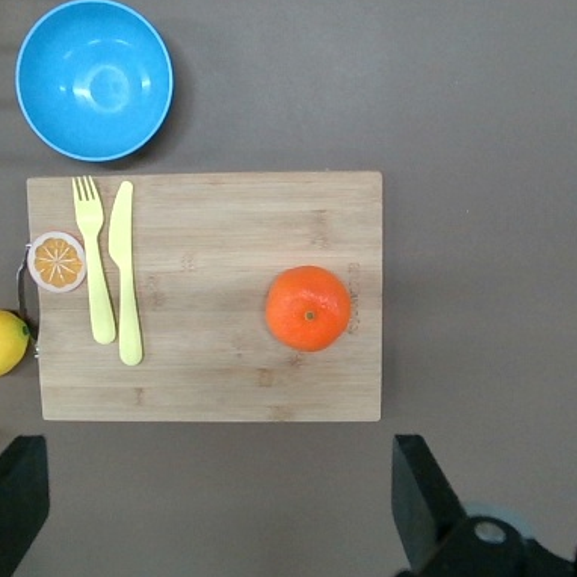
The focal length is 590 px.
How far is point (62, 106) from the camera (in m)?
0.519
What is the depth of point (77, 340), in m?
0.559
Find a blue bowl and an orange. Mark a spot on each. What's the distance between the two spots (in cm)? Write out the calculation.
Blue bowl: at (94, 70), depth ~ 52.5 cm
Orange: at (308, 302), depth ~ 48.9 cm
Offset in the image plane ~ 27.9 cm
Depth offset = 52.5 - 48.9 = 3.6 cm
Total distance = sqrt(offset in the image plane**2 + depth offset**2) = sqrt(27.9**2 + 3.6**2) = 28.1 cm
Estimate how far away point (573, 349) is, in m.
0.553
